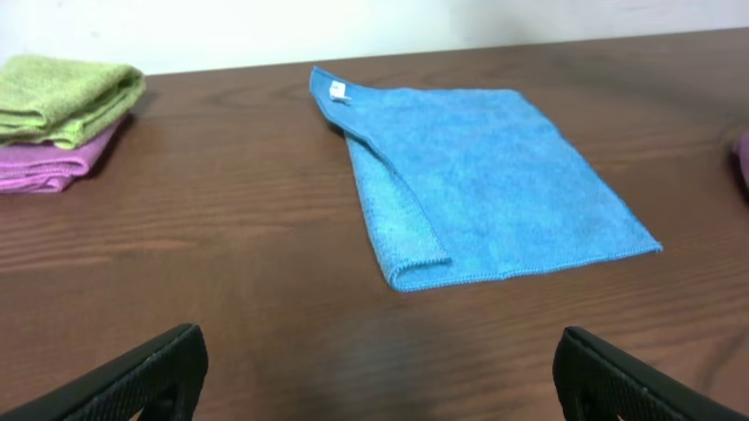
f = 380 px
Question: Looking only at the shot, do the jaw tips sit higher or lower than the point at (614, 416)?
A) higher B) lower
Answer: A

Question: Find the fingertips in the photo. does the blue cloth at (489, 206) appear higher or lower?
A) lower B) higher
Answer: B

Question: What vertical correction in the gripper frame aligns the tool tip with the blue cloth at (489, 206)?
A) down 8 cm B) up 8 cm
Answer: A

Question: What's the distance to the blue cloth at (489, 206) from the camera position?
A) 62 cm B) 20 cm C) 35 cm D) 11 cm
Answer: C

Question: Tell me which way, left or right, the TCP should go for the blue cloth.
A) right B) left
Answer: A

